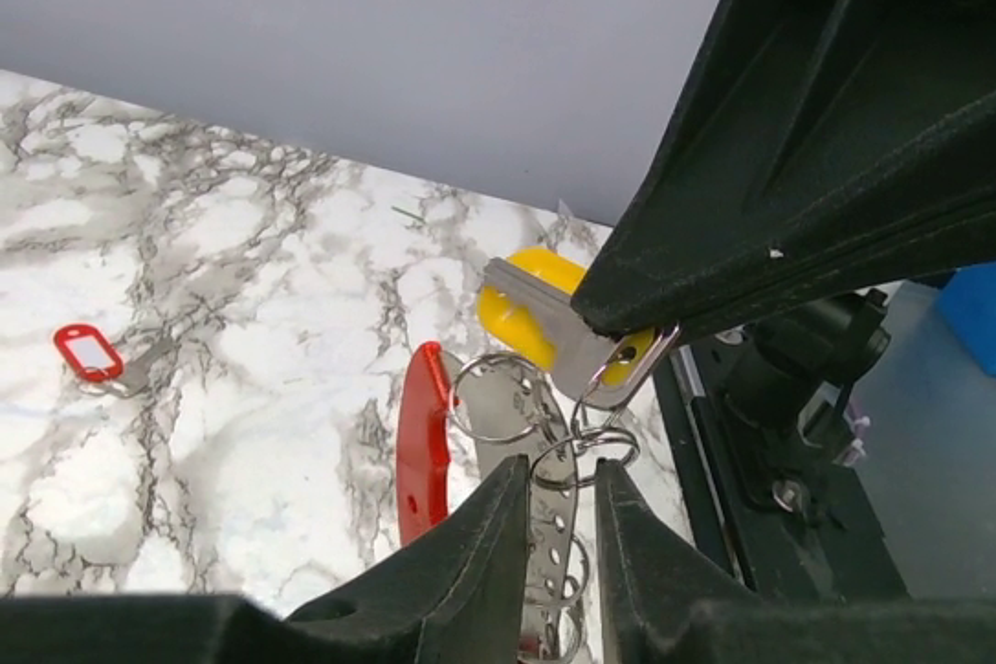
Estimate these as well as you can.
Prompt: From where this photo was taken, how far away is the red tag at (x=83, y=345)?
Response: The red tag at (x=83, y=345) lies at roughly 40.0 centimetres from the camera.

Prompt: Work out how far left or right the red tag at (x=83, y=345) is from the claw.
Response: The left-right offset of the red tag at (x=83, y=345) with respect to the end effector is 28.0 centimetres left.

